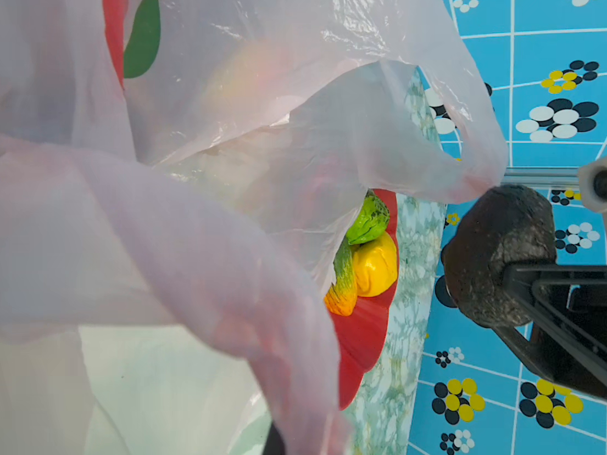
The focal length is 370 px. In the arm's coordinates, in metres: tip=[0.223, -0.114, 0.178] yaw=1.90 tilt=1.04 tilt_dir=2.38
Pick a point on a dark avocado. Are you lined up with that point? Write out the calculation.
Dark avocado: at (491, 236)
Spot straight below the gripper: (16, 289)
Error right in the picture ≈ 0.153 m
Error up in the picture ≈ 0.021 m
Picture right, in the arm's axes = (cos(yaw), sin(yaw)) = (cos(1.90), sin(1.90)) = (-0.323, 0.946)
Picture up, in the arm's axes = (-sin(yaw), cos(yaw)) = (-0.946, -0.323)
Move = error right × picture right + error up × picture up = 0.153 × (-0.323, 0.946) + 0.021 × (-0.946, -0.323) = (-0.069, 0.138) m
Target = tip + move = (0.223, -0.114) + (-0.069, 0.138) = (0.154, 0.024) m
Length of the move = √((-0.069)² + 0.138²) = 0.154 m
Lined up (within 0.02 m)? 0.154 ≥ 0.02, so no
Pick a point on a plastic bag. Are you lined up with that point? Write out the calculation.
Plastic bag: at (263, 55)
Spot straight below the gripper: (16, 289)
Error right in the picture ≈ 0.066 m
Error up in the picture ≈ 0.106 m
Picture right, in the arm's axes = (cos(yaw), sin(yaw)) = (cos(1.90), sin(1.90)) = (-0.323, 0.946)
Picture up, in the arm's axes = (-sin(yaw), cos(yaw)) = (-0.946, -0.323)
Move = error right × picture right + error up × picture up = 0.066 × (-0.323, 0.946) + 0.106 × (-0.946, -0.323) = (-0.122, 0.028) m
Target = tip + move = (0.223, -0.114) + (-0.122, 0.028) = (0.101, -0.086) m
Length of the move = √((-0.122)² + 0.028²) = 0.125 m
Lined up (within 0.02 m)? 0.125 ≥ 0.02, so no
